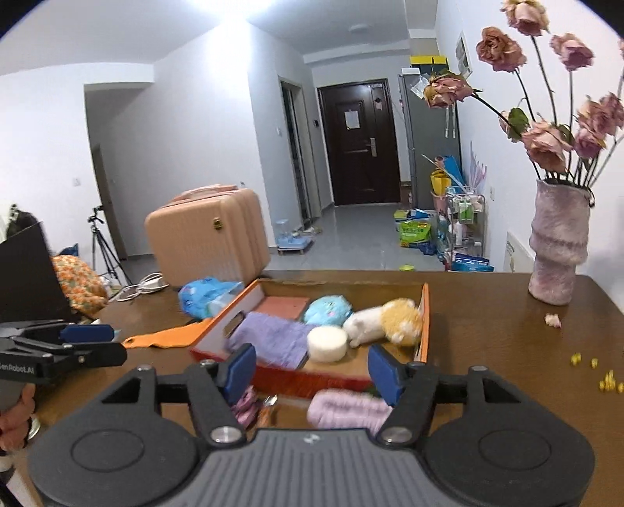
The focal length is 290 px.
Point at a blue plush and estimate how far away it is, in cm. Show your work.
Location: (330, 310)
Edge pixels: (307, 309), (351, 311)
Size in the image = √((351 − 307)² + (311 − 309)²) = 44 px
Actual size ≈ 8.0 cm
Distance = focal length × actual size ÷ size in the image = 290 × 8.0 ÷ 44 = 52.7 cm
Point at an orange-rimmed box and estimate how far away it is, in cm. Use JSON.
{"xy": [293, 386], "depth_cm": 34.6}
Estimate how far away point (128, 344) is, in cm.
54.2
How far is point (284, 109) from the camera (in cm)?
316.1
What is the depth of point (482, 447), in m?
0.05
